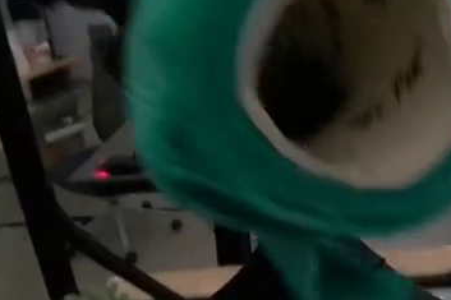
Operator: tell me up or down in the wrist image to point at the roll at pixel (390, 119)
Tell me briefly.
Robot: Direction: up.
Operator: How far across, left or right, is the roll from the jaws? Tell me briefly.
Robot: Roughly 1.0 cm to the right for the roll.
